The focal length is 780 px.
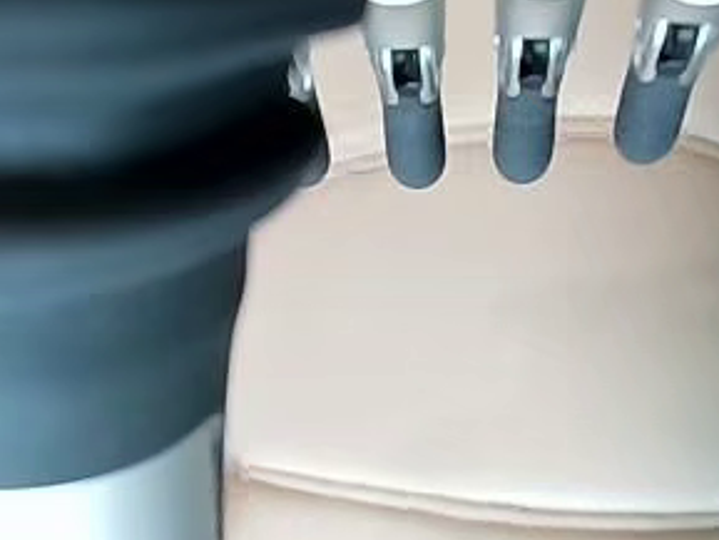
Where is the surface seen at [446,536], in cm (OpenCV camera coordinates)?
(4.3, 13.2, 37.7)

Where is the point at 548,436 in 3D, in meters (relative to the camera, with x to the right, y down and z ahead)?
(0.089, 0.079, 0.362)

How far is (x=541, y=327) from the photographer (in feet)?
1.227

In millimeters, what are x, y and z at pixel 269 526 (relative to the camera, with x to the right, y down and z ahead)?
(-53, 155, 463)

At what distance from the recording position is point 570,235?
0.379 metres

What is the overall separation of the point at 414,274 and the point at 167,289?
370mm

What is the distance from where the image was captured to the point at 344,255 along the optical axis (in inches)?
18.01

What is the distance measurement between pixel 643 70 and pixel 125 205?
0.134m

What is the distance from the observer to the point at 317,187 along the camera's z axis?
484 millimetres

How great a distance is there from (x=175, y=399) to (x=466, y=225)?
35.8cm

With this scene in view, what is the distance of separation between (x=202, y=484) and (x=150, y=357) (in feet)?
0.050

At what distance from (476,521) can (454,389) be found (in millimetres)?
65

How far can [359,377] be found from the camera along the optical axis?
1.419 feet

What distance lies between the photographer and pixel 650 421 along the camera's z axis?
356 millimetres

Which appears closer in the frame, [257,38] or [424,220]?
[257,38]

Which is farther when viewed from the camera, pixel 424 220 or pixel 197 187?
pixel 424 220

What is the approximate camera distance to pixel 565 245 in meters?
0.379

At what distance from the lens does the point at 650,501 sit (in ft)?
1.141

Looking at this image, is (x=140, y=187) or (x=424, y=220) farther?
(x=424, y=220)

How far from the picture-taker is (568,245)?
37.8 centimetres

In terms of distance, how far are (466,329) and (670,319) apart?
9.6cm
